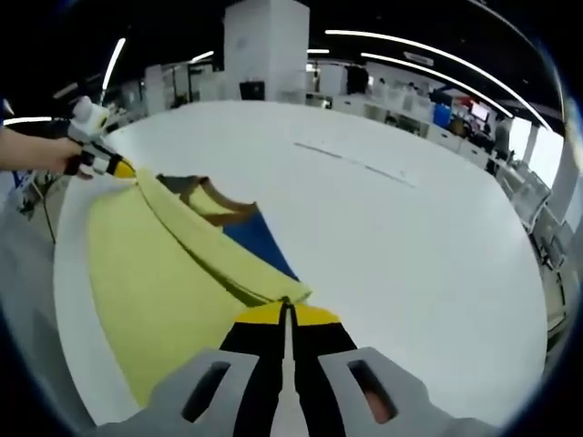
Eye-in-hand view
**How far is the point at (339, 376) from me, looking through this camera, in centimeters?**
I'd estimate 4.7 cm.

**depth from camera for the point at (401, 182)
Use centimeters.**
I'd say 31.8 cm.

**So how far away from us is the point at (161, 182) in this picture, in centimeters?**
Maybe 28.8 cm.

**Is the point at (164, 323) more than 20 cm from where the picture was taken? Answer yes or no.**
No.

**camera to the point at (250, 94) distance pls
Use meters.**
The point at (250, 94) sits about 2.015 m away.

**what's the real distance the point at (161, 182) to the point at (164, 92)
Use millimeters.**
Close to 6819 mm.

